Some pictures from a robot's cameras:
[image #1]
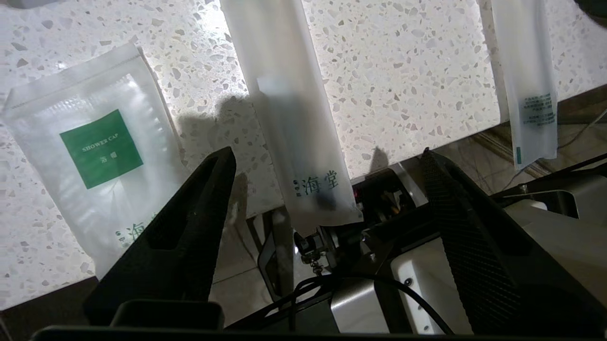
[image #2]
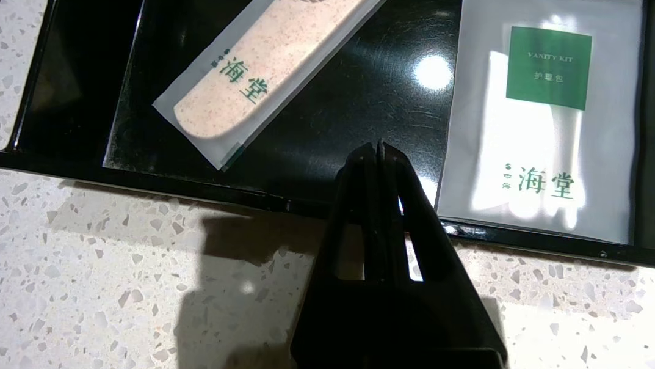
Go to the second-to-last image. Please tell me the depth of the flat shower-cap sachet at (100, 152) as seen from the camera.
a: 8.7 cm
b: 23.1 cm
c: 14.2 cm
c
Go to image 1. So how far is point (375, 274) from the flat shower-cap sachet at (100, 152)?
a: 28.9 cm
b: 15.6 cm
a
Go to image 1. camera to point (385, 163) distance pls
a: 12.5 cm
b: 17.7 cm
b
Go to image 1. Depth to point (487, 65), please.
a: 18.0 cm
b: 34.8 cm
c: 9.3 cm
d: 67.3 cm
a
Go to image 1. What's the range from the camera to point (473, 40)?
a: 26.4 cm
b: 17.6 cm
b
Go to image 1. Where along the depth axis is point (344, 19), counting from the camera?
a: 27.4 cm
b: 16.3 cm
b
